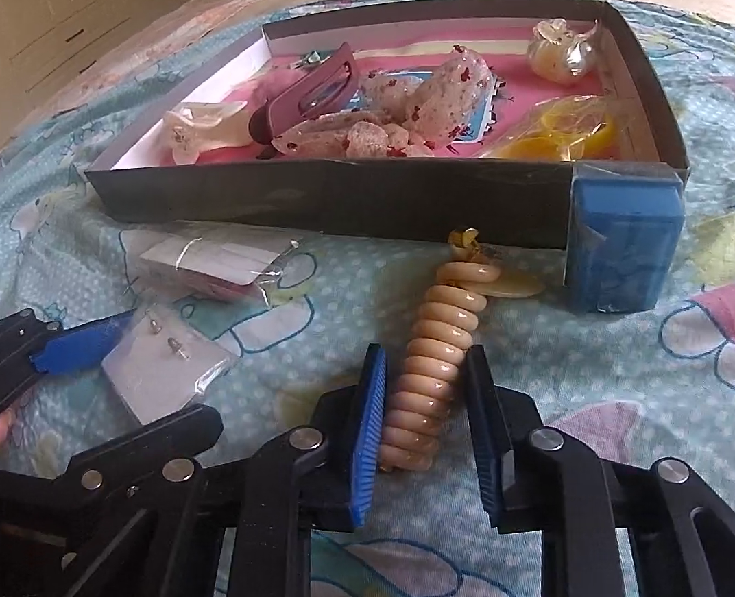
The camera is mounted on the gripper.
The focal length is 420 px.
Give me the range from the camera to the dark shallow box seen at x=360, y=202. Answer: Maybe 14.9 centimetres.
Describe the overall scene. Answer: A black gripper with blue pads reaches toward a beige coiled item lying on a light blue patterned cloth. Behind it is a shallow dark-sided box with a pink interior, holding a purple clip, a pale fabric piece with red specks and other small items. A blue wrapped item and some clear plastic packets lie near the box.
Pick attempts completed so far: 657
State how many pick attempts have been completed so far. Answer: 657 pick attempts
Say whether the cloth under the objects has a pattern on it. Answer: Yes, it is patterned.
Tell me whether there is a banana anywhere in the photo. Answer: No, there is no banana in the photo.
